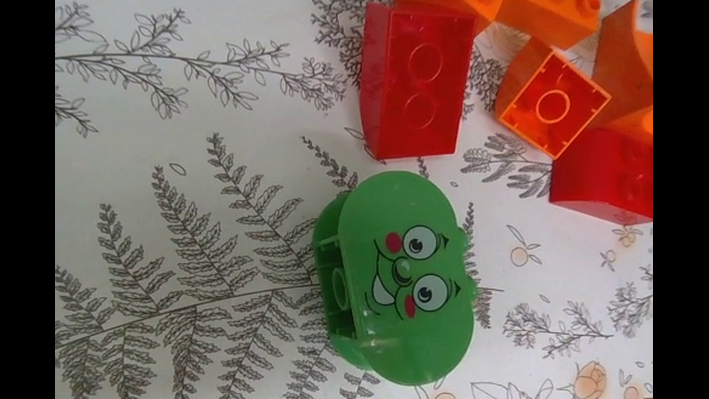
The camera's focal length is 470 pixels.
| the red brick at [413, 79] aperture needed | 1.4 inches |
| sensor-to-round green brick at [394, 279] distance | 5.4 inches |
